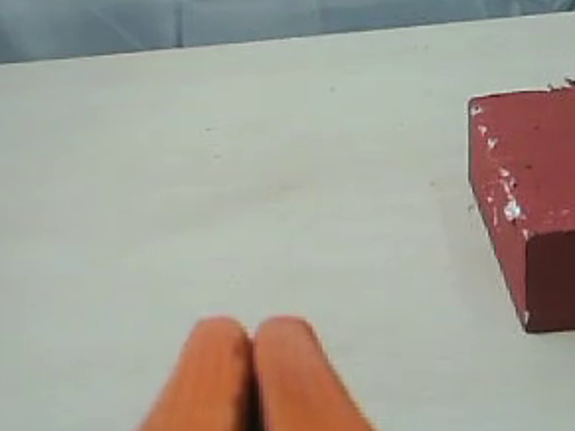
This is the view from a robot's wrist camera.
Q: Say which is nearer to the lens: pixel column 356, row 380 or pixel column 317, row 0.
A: It looks like pixel column 356, row 380 is nearer.
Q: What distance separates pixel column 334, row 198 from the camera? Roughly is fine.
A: 508 millimeters from the camera.
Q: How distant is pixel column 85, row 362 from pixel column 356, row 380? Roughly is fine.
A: It comes to 116 millimeters.
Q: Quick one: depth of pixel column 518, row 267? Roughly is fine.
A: Looks like 403 millimeters.
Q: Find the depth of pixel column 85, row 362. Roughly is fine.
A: I'd say 420 millimeters.
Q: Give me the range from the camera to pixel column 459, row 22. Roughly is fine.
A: Depth: 683 millimeters.
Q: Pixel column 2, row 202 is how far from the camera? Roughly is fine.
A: Pixel column 2, row 202 sits about 537 millimeters away.
